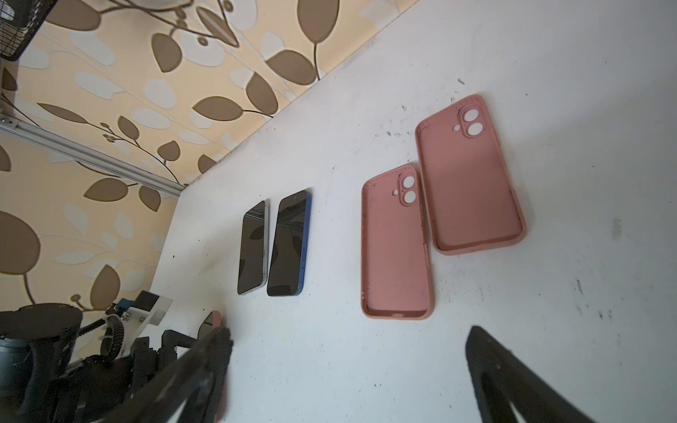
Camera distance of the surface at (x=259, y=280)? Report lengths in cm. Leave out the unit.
36.8
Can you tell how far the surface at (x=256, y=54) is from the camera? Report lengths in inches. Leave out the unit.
18.8
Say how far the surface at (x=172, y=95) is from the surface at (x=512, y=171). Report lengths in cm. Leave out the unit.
68.4
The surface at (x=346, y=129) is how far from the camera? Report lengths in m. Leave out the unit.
0.378
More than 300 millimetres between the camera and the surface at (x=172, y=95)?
Yes
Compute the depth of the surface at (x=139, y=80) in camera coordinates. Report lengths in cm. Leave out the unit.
51.8
